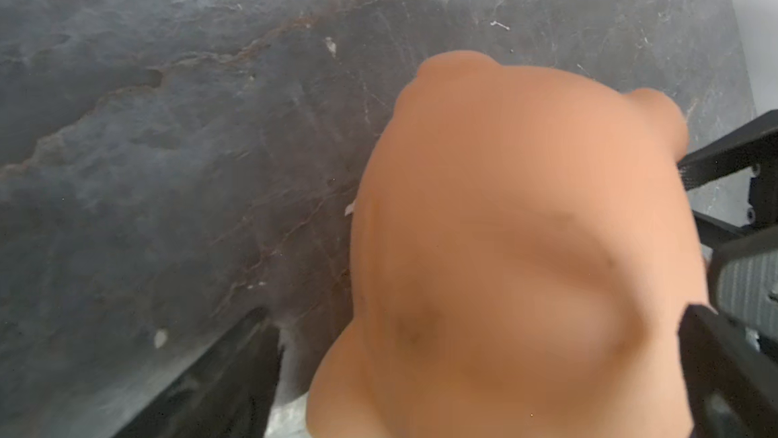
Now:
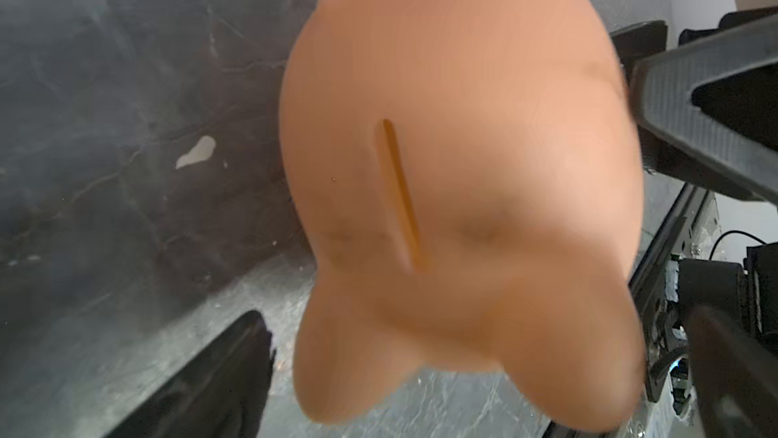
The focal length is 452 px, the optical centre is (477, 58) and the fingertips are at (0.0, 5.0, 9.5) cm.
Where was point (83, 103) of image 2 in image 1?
[289, 165]
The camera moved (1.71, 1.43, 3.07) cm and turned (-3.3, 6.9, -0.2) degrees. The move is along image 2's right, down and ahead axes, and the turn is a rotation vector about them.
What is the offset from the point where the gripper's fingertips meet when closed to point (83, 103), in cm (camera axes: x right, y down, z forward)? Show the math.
Match in image 1: (289, 165)
Lens distortion: small
Corrected for the turn = (289, 165) rotated by (3.3, -6.9, 0.2) degrees = (224, 143)
Shift in x = 224 - 83 = 141 px
Pixels from centre = 224 - 477 = -253 px
Depth = (focal length * move right - pixels from centre * move ahead) / shift = (452 * 1.71 - (-253) * 3.07) / 141 = (772.92 - (-776.71)) / 141 = 1549.63 / 141 = 11.0 cm
Right of the camera = (x - centre x) * depth / focal length = (83 - 477) * 11.0 / 452 = -9.6 cm
Down from the camera = (y - centre y) * depth / focal length = (103 - 58) * 11.0 / 452 = 1.1 cm
From the fingertips = (right, down, depth) - fingertips = (-9.6, 1.1, 11.0) - (0.0, 5.0, 9.5) = (-9.6, -3.9, 1.5) cm
Would closing now pinch that exact spot? no
